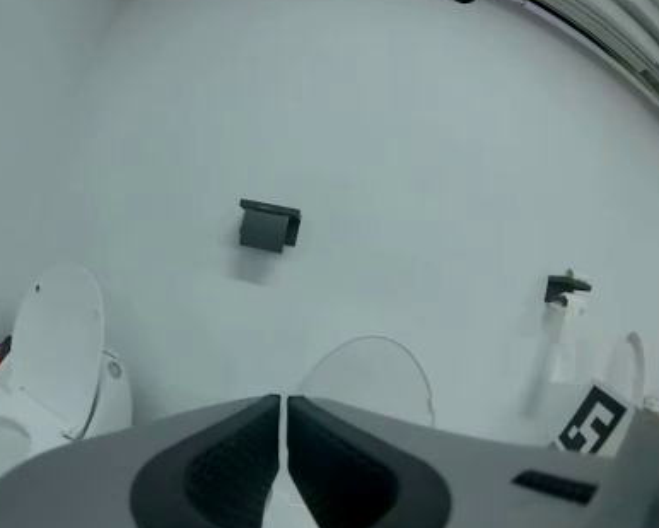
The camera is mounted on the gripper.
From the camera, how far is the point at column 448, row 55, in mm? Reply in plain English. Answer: Looking through the camera, the point at column 448, row 55 is about 877 mm away.
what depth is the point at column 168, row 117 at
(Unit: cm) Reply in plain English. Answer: Relative to the camera, the point at column 168, row 117 sits at a depth of 77.2 cm.
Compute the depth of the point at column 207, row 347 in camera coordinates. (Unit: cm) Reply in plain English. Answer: The camera is separated from the point at column 207, row 347 by 76.7 cm.
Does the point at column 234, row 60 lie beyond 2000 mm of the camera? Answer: No
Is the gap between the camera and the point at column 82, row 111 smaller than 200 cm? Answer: Yes
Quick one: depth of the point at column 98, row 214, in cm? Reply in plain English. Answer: In camera coordinates, the point at column 98, row 214 has a depth of 73.7 cm.
